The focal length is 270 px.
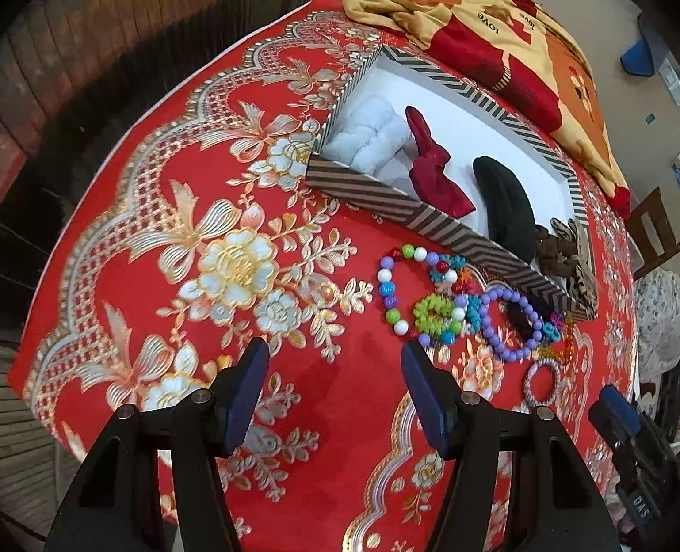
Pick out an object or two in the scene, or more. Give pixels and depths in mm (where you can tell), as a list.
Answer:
- striped box (425, 216): 175 mm
- chair (651, 229)

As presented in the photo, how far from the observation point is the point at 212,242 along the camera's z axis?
0.548ft

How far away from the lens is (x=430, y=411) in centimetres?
7.8

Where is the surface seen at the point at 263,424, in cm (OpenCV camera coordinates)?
(-4.6, 9.1, 14.4)

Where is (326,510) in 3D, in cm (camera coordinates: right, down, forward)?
(-0.8, 15.8, 13.3)

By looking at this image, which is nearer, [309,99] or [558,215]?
[309,99]

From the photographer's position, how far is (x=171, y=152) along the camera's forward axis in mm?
177

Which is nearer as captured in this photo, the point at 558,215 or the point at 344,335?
the point at 344,335

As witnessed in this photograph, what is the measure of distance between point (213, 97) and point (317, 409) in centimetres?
28.2

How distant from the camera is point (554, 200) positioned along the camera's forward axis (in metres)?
0.280

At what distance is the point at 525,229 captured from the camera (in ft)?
0.642

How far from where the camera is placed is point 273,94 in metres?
0.217

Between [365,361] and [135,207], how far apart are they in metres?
0.202

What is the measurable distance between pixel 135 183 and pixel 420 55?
0.426 metres

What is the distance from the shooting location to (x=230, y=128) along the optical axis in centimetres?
19.5

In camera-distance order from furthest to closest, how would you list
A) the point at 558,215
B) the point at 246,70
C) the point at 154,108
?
the point at 558,215, the point at 246,70, the point at 154,108

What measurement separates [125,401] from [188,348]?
6.4 cm

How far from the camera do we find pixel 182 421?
0.200 feet
